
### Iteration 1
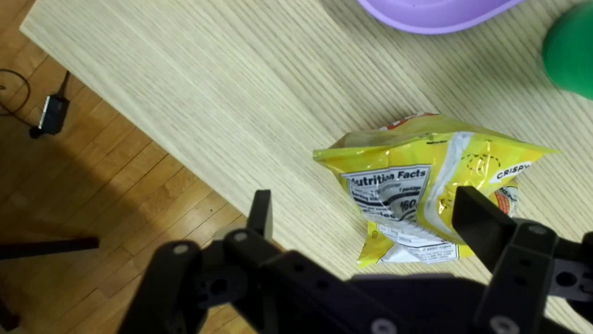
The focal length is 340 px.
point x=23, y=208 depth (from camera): 110cm
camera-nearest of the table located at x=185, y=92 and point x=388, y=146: point x=388, y=146

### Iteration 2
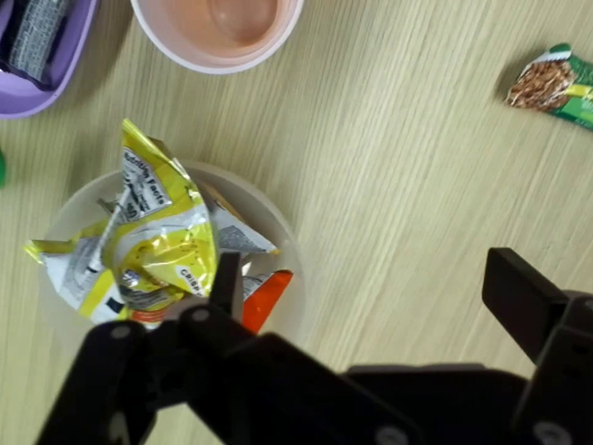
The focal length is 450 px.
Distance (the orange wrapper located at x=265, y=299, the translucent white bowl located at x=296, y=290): 4cm

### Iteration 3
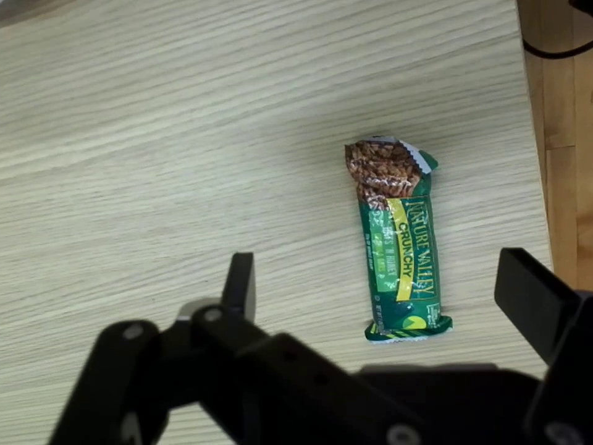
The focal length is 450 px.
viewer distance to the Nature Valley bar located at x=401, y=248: 27cm

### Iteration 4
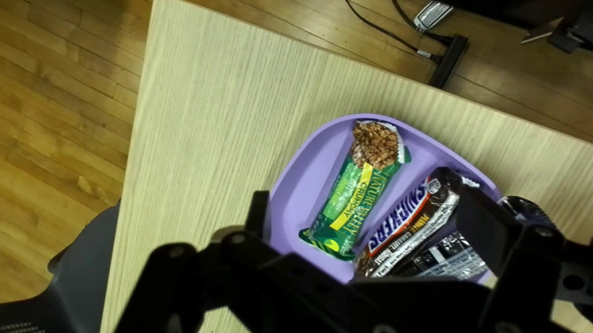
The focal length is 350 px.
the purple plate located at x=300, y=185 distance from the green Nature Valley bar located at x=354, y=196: 6cm
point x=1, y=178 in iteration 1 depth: 106cm
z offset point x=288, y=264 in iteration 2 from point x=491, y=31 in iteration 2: 6cm
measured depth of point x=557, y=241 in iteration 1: 11cm
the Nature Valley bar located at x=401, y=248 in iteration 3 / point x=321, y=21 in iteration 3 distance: 14cm
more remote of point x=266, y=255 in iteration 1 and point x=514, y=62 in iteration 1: point x=514, y=62 in iteration 1
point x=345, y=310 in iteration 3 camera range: 31cm
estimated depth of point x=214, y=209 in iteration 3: 30cm
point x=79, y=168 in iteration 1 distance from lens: 104cm
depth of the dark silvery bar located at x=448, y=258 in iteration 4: 27cm
